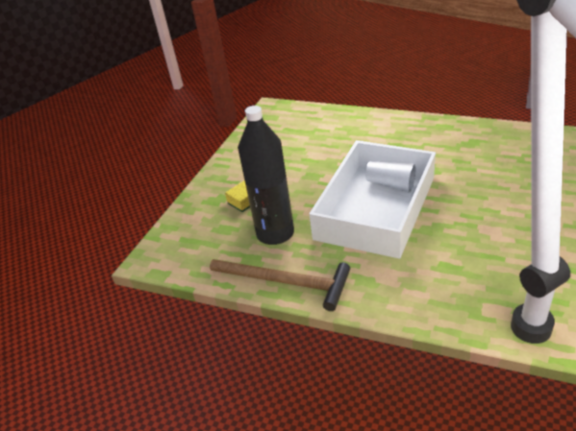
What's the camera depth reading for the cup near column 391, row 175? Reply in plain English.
The z-distance from the camera to the cup near column 391, row 175 is 4.2 ft.
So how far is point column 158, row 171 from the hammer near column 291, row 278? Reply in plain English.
The 3D distance between point column 158, row 171 and the hammer near column 291, row 278 comes to 5.5 ft.
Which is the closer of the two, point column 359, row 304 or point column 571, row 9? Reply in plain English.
Of point column 359, row 304 and point column 571, row 9, the camera is closer to point column 571, row 9.
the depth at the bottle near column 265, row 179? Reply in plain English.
The bottle near column 265, row 179 is at a depth of 3.6 ft.
